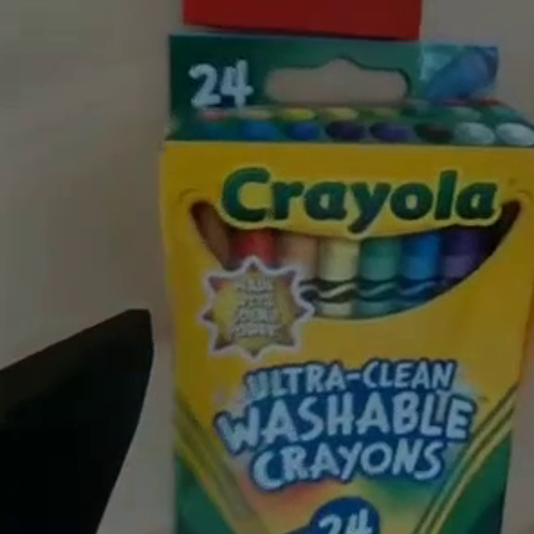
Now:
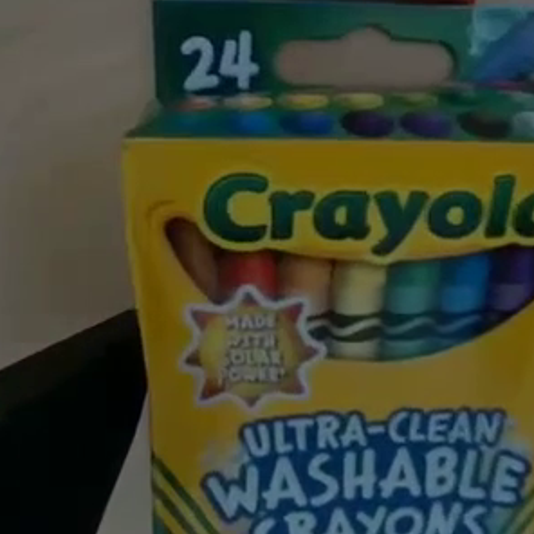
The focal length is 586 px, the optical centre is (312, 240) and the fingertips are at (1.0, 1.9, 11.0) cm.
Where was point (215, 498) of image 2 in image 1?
[223, 435]
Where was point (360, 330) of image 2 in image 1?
[340, 293]
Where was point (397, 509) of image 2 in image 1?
[371, 444]
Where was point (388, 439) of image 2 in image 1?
[363, 384]
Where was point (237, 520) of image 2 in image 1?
[241, 453]
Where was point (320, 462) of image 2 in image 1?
[308, 404]
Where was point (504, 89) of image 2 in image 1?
[450, 105]
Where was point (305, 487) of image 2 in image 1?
[296, 425]
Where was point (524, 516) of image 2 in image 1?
[472, 449]
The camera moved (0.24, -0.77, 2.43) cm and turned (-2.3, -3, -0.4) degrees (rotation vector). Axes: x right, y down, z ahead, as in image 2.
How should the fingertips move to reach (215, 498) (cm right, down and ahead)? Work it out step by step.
Same point in image 1: (223, 435)
Lens distortion: small
Without the rotation = (223, 435) rotated by (2.3, 3, 0.4) degrees = (254, 408)
Parallax in y = 408 − 498 = -90 px
Pixels from centre = 408 − 240 = 168 px
Depth = (focal length × move down − pixels from centre × move ahead) / parallax = (586 × (-0.77) − 168 × 2.43) / (-90) = (-451.22 − 408.24) / (-90) = -859.46 / (-90) = 9.5 cm
Right of the camera = (x − centre x) × depth / focal length = (215 − 312) × 9.5 / 586 = -1.6 cm
Down from the camera = (y − centre y) × depth / focal length = (498 − 240) × 9.5 / 586 = 4.2 cm
From the fingertips = (right, down, depth) − fingertips = (-1.6, 4.2, 9.5) − (1.0, 1.9, 11.0) = (-2.6, 2.3, -1.5) cm
Would the fingertips close on that exact spot? maybe
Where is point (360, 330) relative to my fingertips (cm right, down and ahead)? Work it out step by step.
Same point in image 1: (340, 293)
Lens distortion: small
Without the rotation = (340, 293) rotated by (2.3, 3, 0.4) degrees = (370, 270)
Parallax in y = 270 − 330 = -60 px
Pixels from centre = 270 − 240 = 30 px
Depth = (focal length × move down − pixels from centre × move ahead) / parallax = (586 × (-0.77) − 30 × 2.43) / (-60) = (-451.22 − 72.9) / (-60) = -524.12 / (-60) = 8.7 cm
Right of the camera = (x − centre x) × depth / focal length = (360 − 312) × 8.7 / 586 = 0.7 cm
Down from the camera = (y − centre y) × depth / focal length = (330 − 240) × 8.7 / 586 = 1.3 cm
From the fingertips = (right, down, depth) − fingertips = (0.7, 1.3, 8.7) − (1.0, 1.9, 11.0) = (-0.3, -0.6, -2.3) cm
Would the fingertips close on that exact spot? maybe
